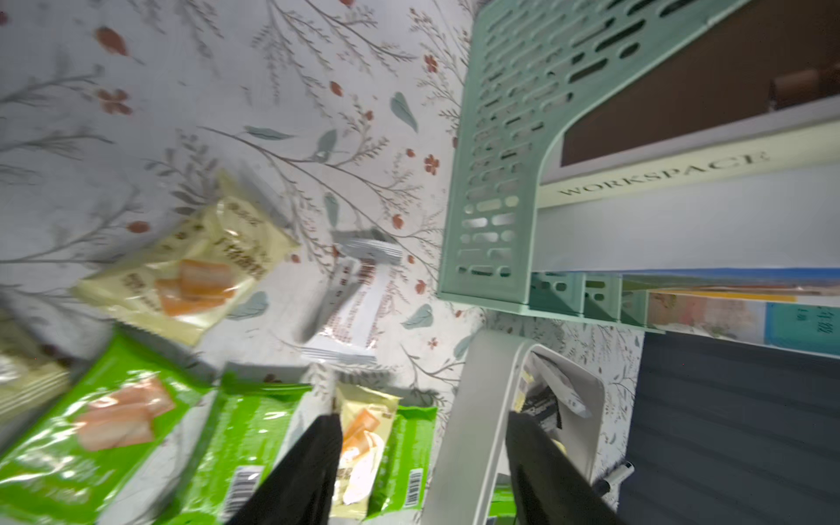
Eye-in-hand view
### How far in front of the end effector tip, along its axis, is the pale yellow packet at x=365, y=409? [cm] A rough figure will do. Leave out the unit.
8

### How far sideways must you move the gripper to be aligned with the pale yellow packet at x=365, y=409? [cm] A rough figure will do.
left by 4

